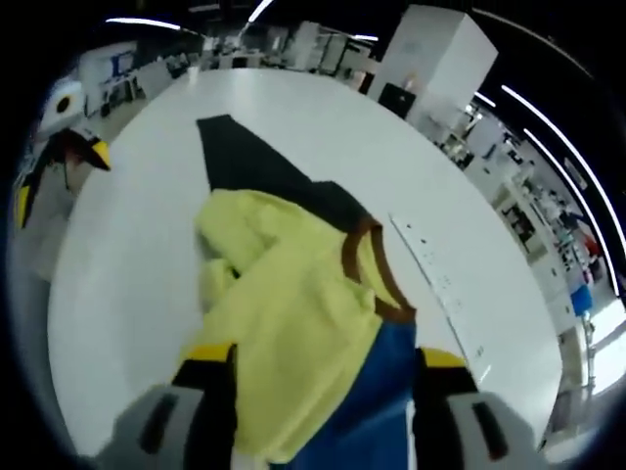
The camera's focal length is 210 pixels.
Operator: Checking: how far is the brown collar near (374, 279) from the spot at (380, 117)? No need to be exact.
Robot: 80 centimeters
Operator: I want to know how far the thin white strip near (440, 284) is from the camera. No need to be exact.
Robot: 27 centimeters
Operator: Distance of the blue sheet near (381, 397) from the lens? No need to be exact.
Robot: 16 centimeters
Operator: Give the depth of the spot at (466, 207) relative to the camera. No need to be exact.
Robot: 47 centimeters
Operator: I'm trying to figure out how much farther back the brown collar near (374, 279) is than the spot at (268, 286). Any idea? No need to be exact.
Robot: 8 centimeters
